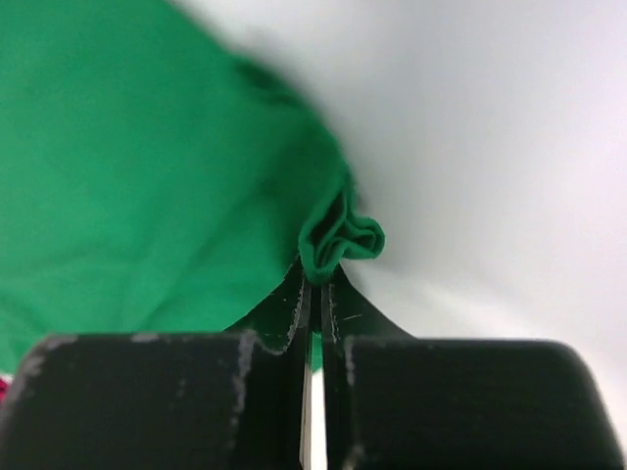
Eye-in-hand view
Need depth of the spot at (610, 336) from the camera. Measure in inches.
4.9 inches

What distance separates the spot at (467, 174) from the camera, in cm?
11.1 centimeters

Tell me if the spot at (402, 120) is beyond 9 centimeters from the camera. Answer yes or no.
yes

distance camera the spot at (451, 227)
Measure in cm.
12.3 centimeters

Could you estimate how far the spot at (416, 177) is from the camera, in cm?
11.8 centimeters

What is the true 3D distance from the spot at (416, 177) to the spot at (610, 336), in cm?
8.4 centimeters

